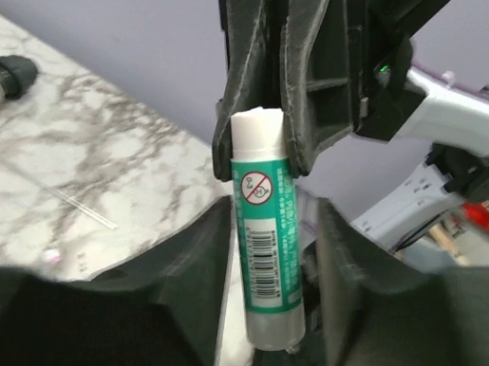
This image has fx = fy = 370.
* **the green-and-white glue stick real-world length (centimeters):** 8
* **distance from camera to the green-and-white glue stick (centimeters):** 11
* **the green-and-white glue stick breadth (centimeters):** 2
